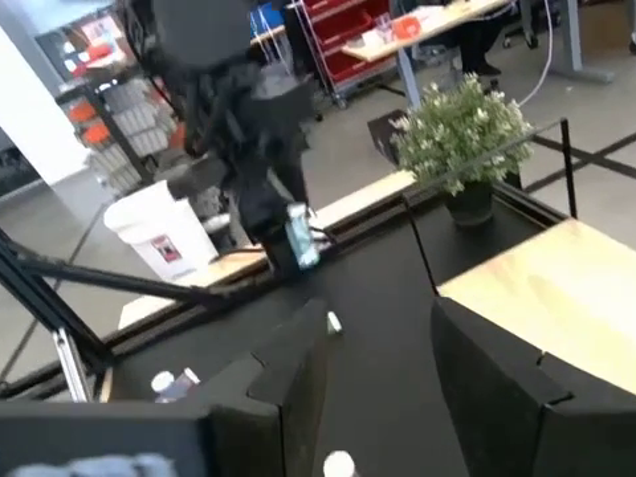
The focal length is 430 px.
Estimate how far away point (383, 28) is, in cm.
245.1
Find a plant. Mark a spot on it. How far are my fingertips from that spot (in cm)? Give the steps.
Where the fingertips would meet: pixel (378, 313), depth ≈ 10.9 cm
Plant: pixel (463, 123), depth ≈ 55.4 cm
Ahead = object depth - fingertip depth = 55.4 - 10.9 = 44.5 cm
Right of the fingertips ≈ 15.3 cm
Down from the fingertips ≈ -17.0 cm
Straight-line distance = √(ahead² + right² + down²) = √(44.5² + 15.3² + (-17.0)²) = 50.0 cm
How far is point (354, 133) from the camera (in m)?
3.684
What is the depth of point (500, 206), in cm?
68.4
